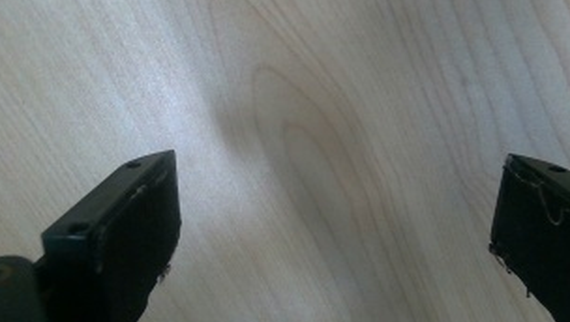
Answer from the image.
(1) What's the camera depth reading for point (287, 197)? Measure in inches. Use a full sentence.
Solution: The distance from the camera to point (287, 197) is 5.8 inches.
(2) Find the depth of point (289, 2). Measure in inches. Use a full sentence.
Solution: The estimated depth of point (289, 2) from the camera is 5.2 inches.
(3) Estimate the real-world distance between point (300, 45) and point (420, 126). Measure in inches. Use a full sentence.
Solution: Measured point to point, point (300, 45) and point (420, 126) are 2.0 inches apart.
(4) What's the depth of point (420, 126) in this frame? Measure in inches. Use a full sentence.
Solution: Relative to the camera, point (420, 126) sits at a depth of 5.6 inches.
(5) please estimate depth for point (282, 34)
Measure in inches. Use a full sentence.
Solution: Seen from the camera, point (282, 34) lies at a depth of 5.3 inches.
